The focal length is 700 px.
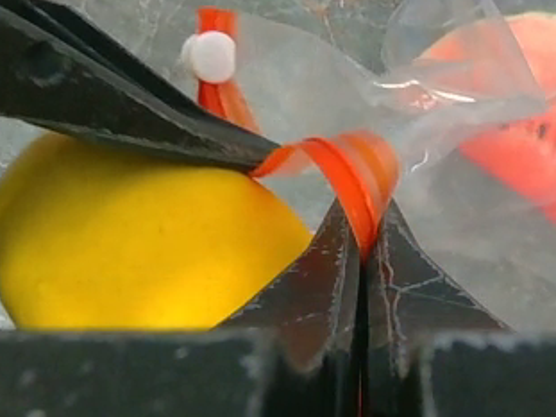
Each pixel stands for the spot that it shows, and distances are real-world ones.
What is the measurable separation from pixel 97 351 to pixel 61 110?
4.34 inches

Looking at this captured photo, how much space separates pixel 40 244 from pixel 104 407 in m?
0.134

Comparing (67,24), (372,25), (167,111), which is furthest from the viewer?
(372,25)

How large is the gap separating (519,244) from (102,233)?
23.3cm

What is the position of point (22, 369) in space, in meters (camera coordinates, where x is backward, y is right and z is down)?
(-0.037, -0.012, 0.008)

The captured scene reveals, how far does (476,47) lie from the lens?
1.102 ft

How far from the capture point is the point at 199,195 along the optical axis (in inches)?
6.20

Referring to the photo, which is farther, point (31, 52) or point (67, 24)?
point (67, 24)

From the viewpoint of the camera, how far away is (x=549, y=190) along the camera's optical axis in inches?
12.48

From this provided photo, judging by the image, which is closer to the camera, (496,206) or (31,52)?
(31,52)

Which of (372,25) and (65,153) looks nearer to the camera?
(65,153)

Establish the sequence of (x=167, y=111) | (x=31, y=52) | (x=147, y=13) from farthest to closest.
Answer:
(x=147, y=13)
(x=167, y=111)
(x=31, y=52)

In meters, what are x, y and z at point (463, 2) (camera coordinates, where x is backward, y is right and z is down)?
(-0.343, 0.096, -0.106)

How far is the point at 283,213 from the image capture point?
0.164 m

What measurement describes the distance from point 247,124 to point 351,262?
9.0cm

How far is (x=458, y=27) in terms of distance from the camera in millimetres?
342

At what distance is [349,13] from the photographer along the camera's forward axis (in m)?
0.360

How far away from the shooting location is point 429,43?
0.346 meters

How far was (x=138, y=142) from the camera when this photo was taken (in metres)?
0.153

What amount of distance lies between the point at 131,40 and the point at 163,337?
374 mm

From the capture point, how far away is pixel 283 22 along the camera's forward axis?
369mm

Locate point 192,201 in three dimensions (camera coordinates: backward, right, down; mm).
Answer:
(-156, -18, -2)

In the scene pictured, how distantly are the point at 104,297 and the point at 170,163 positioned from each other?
0.033m
